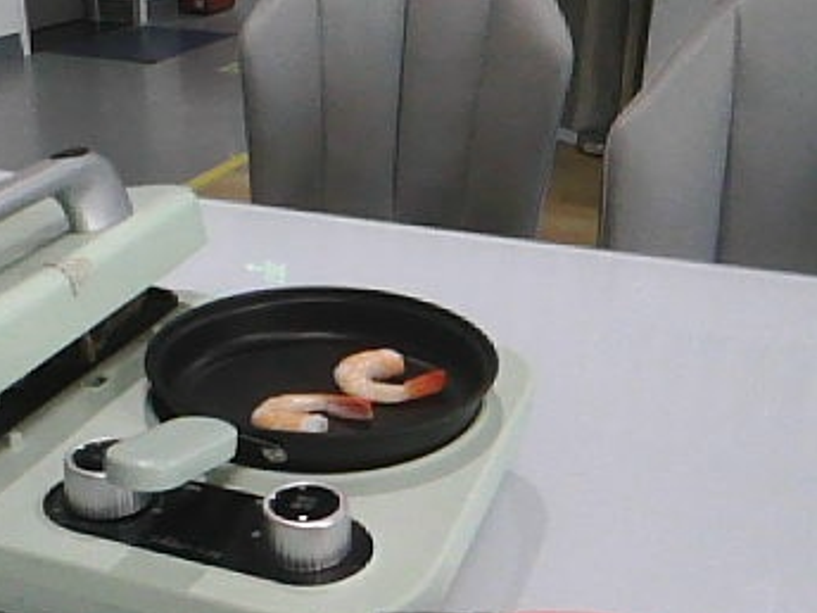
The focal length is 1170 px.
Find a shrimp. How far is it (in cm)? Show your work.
Pixel: (362, 374)
Opposite edges: (336, 376), (445, 376)
Size in the image = 445 - 336 = 109 px
Physical size ~ 5.2 cm
Depth = focal length * physical size / size in the image = 1170 * 5.2 / 109 = 55.8 cm
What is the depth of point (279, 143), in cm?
176.6
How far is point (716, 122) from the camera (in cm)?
125.3
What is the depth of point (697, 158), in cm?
125.4
